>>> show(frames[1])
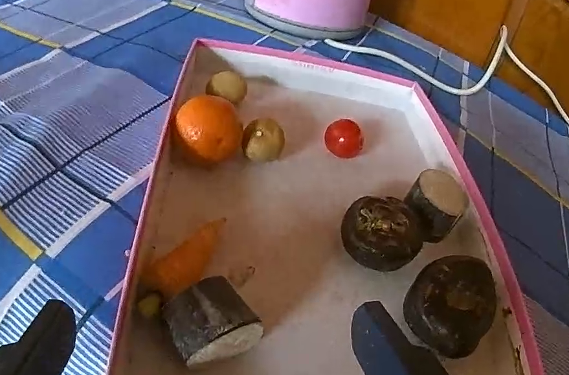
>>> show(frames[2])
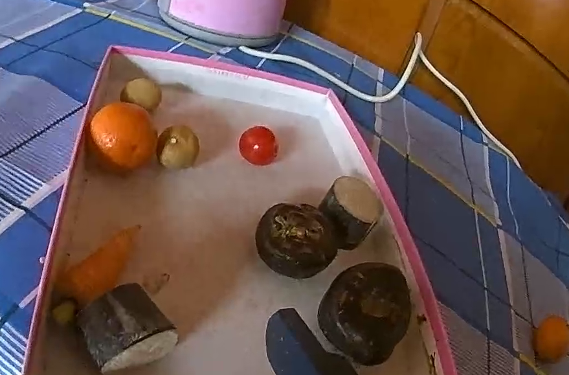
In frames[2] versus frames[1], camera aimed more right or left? Right
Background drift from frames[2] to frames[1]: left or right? Right
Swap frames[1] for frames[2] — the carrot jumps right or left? Left
